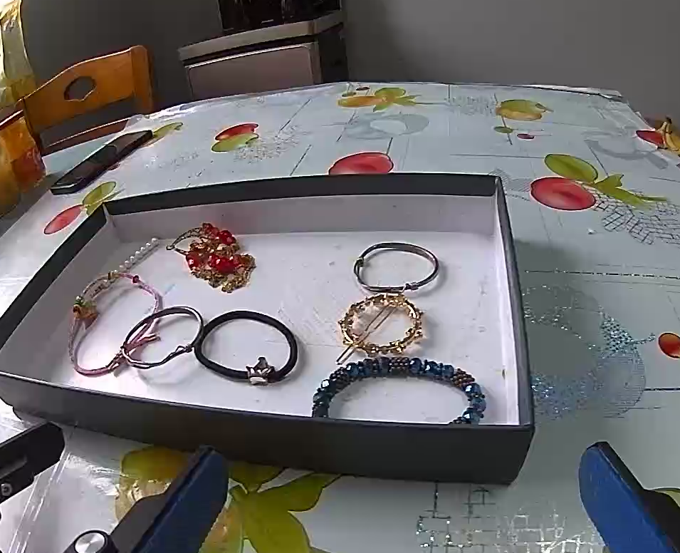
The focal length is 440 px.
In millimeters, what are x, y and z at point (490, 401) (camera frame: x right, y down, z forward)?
(62, 51, 169)

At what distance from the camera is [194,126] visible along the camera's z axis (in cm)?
56.7

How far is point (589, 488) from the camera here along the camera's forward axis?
0.09m

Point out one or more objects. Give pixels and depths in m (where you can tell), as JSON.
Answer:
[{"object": "wooden chair", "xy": [90, 90], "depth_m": 0.758}, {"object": "black hair tie", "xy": [247, 373]}, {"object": "gold ring brooch", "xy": [378, 324]}, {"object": "shallow black tray", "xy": [261, 435], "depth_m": 0.145}, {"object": "black phone", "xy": [101, 161], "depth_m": 0.519}, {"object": "silver bangle", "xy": [159, 361]}]

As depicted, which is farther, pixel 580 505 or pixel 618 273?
pixel 618 273

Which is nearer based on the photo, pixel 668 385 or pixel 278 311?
pixel 668 385

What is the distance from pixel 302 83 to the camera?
106.8 centimetres

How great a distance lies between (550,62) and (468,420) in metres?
1.38

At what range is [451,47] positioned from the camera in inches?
48.06

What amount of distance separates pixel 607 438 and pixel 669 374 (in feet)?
0.18

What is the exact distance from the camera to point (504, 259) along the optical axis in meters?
0.21

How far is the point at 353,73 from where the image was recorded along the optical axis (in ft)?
4.43

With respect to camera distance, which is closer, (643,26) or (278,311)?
(278,311)

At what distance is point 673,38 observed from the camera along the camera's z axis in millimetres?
951

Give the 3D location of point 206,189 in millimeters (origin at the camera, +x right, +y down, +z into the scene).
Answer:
(-92, -60, 287)

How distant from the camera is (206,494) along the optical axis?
0.10 metres

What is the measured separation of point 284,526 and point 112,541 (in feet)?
0.30

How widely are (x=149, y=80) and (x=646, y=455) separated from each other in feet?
2.85
